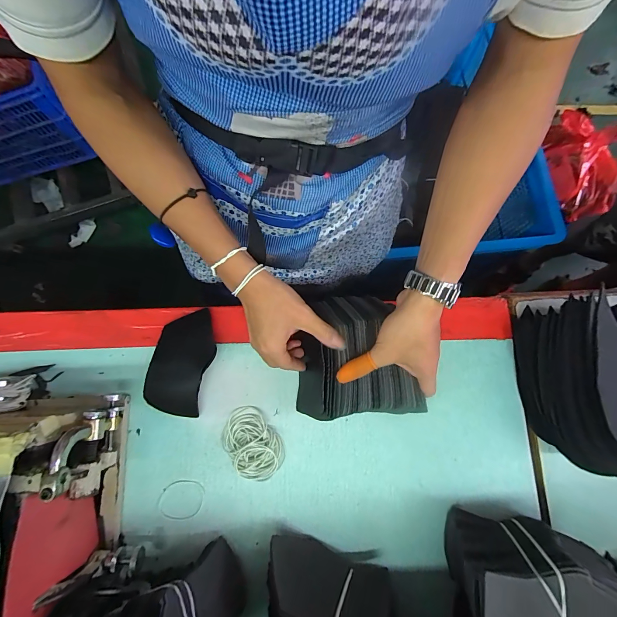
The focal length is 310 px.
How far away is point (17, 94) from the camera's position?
96.0 centimetres

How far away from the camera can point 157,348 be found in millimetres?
429

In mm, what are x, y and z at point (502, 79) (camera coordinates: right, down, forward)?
(158, -186, 250)

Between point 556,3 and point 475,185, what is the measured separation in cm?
11.7

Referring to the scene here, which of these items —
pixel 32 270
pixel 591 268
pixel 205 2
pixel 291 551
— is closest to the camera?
pixel 205 2

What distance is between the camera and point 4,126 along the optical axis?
40.53 inches

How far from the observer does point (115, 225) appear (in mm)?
1383

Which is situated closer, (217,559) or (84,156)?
(217,559)

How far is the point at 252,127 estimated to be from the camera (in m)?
0.263

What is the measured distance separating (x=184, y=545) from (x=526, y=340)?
0.510 m

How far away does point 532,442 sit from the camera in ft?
1.360

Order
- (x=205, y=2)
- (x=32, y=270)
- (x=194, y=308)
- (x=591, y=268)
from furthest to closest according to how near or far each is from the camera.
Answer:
(x=32, y=270) → (x=591, y=268) → (x=194, y=308) → (x=205, y=2)

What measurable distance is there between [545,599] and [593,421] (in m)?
0.175

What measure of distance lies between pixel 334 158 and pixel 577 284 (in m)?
1.272

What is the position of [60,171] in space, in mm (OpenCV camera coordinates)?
(-1008, -560, 1254)

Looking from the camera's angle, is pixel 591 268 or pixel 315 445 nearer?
pixel 315 445

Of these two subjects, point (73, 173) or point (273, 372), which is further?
point (73, 173)

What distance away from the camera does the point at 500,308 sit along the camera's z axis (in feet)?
1.445

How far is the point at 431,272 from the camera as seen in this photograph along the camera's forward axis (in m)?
0.302

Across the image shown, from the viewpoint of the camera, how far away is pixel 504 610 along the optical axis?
27.5cm

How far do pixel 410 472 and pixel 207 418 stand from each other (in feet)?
0.916

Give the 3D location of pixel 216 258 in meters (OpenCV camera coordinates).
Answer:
(-0.097, -0.053, 0.323)

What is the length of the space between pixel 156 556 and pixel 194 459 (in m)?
0.123
